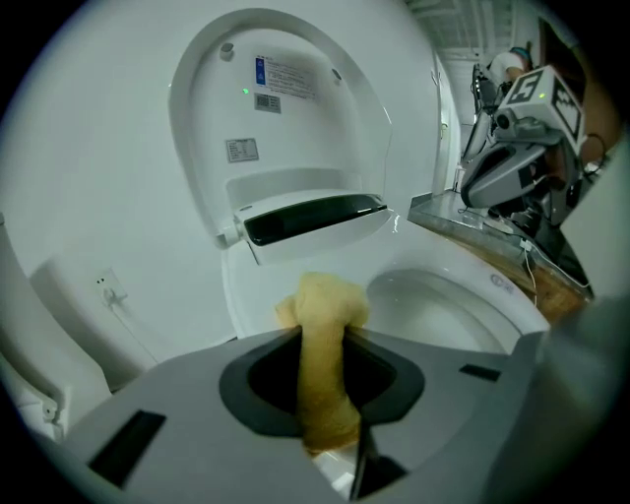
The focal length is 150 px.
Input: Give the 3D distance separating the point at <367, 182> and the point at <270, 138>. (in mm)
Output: Approx. 261 mm.
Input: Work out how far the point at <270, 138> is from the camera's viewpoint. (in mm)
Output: Approx. 210 mm.
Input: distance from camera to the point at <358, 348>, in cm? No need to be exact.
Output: Approx. 7 cm.
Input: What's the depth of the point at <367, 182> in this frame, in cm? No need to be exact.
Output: Approx. 36 cm.
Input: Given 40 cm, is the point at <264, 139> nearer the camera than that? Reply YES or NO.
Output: YES.
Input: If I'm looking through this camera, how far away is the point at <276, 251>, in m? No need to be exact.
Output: Approx. 0.17 m.
